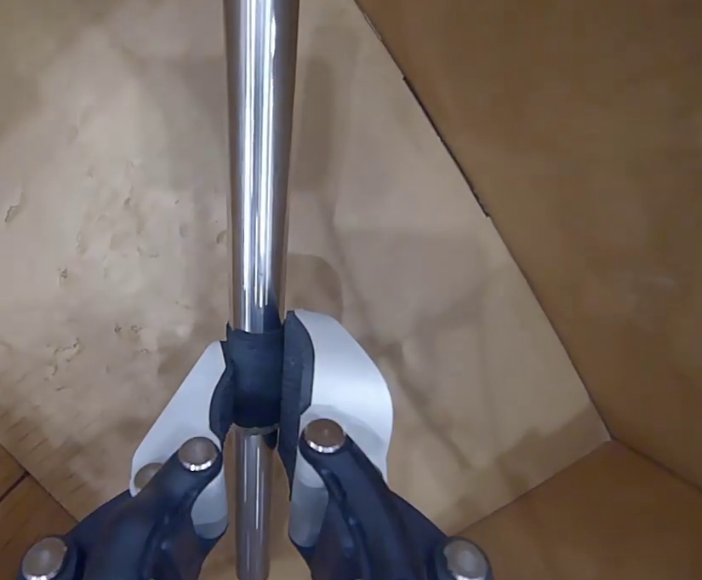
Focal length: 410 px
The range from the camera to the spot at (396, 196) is 162 mm.
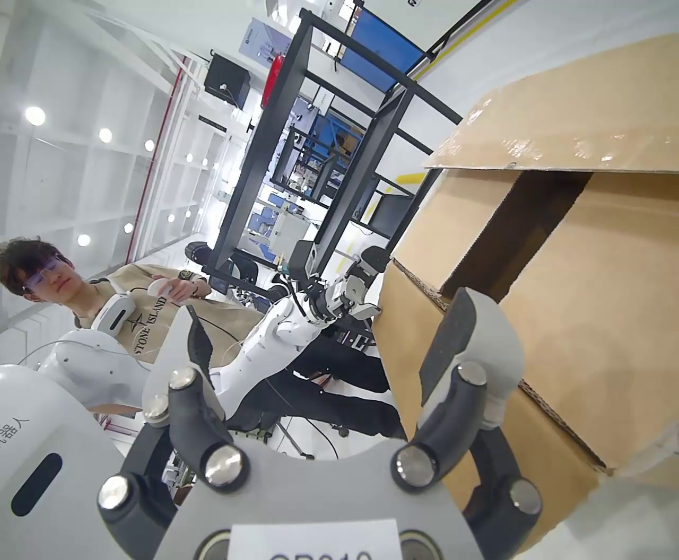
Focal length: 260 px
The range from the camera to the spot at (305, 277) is 426 mm.
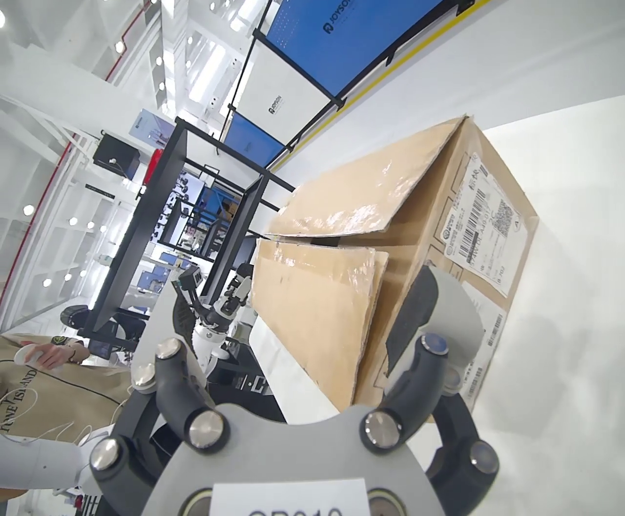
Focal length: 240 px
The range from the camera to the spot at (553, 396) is 184 mm.
